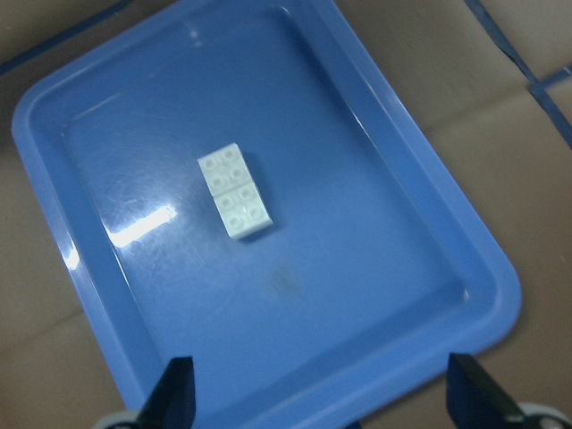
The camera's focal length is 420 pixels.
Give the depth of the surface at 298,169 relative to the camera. 32 cm
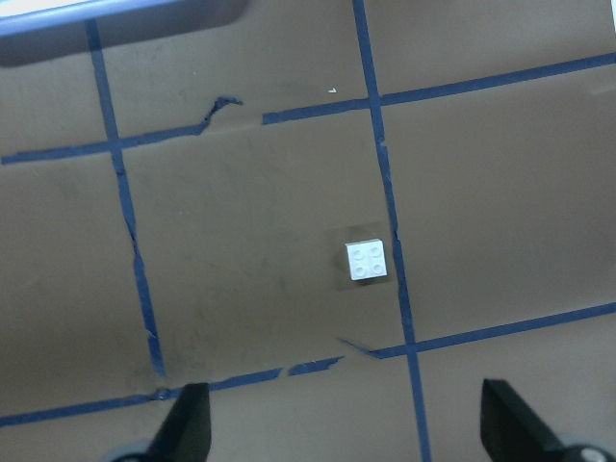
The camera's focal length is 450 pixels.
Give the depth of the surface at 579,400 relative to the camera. 44 cm
